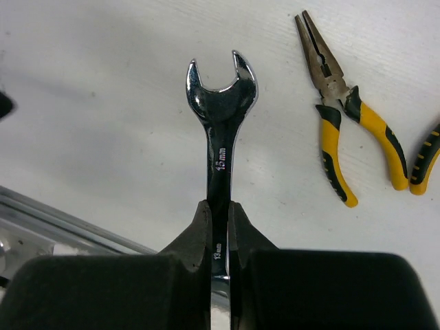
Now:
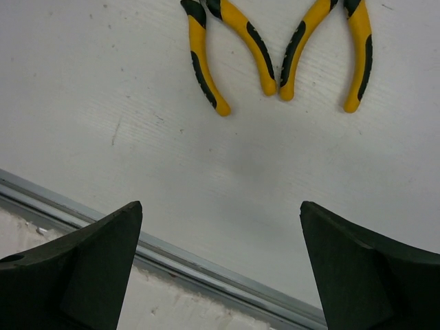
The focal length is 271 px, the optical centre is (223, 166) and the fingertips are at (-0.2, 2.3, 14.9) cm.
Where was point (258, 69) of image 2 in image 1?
[386, 164]
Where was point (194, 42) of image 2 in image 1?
[329, 145]
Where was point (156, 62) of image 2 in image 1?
[282, 154]
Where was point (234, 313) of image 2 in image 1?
out of view
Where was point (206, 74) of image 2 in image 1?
[338, 173]
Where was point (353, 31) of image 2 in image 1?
out of view
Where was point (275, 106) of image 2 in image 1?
[402, 196]
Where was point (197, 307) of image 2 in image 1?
out of view
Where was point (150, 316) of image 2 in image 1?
out of view
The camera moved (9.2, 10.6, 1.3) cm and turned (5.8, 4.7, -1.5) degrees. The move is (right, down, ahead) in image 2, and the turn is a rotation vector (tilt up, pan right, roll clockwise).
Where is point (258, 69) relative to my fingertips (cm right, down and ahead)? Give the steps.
Same point in image 1: (386, 164)
Lens distortion: small
Corrected for the turn = (386, 164) rotated by (-5.8, -4.7, 1.5) degrees = (357, 195)
Shift in y = 195 - 69 = 126 px
Pixels from centre = 195 - 166 = 29 px
Depth = (focal length × move down - pixels from centre × move ahead) / shift = (271 × 10.6 - 29 × 1.3) / 126 = (2872.6 - 37.7) / 126 = 2834.9 / 126 = 22.5 cm
Right of the camera = (x - centre x) × depth / focal length = (258 - 223) × 22.5 / 271 = 2.9 cm
Down from the camera = (y - centre y) × depth / focal length = (69 - 166) × 22.5 / 271 = -8.1 cm
From the fingertips = (right, down, depth) - fingertips = (2.9, -8.1, 22.5) - (-0.2, 2.3, 14.9) = (3.1, -10.4, 7.6) cm
Between the fingers? no
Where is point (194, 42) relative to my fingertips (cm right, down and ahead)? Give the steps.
Same point in image 1: (329, 145)
Lens distortion: small
Corrected for the turn = (329, 145) rotated by (-5.8, -4.7, 1.5) degrees = (304, 175)
Shift in y = 175 - 42 = 133 px
Pixels from centre = 175 - 166 = 9 px
Depth = (focal length × move down - pixels from centre × move ahead) / shift = (271 × 10.6 - 9 × 1.3) / 133 = (2872.6 - 11.7) / 133 = 2860.9 / 133 = 21.5 cm
Right of the camera = (x - centre x) × depth / focal length = (194 - 223) × 21.5 / 271 = -2.3 cm
Down from the camera = (y - centre y) × depth / focal length = (42 - 166) × 21.5 / 271 = -9.8 cm
From the fingertips = (right, down, depth) - fingertips = (-2.3, -9.8, 21.5) - (-0.2, 2.3, 14.9) = (-2.1, -12.1, 6.6) cm
Between the fingers? no
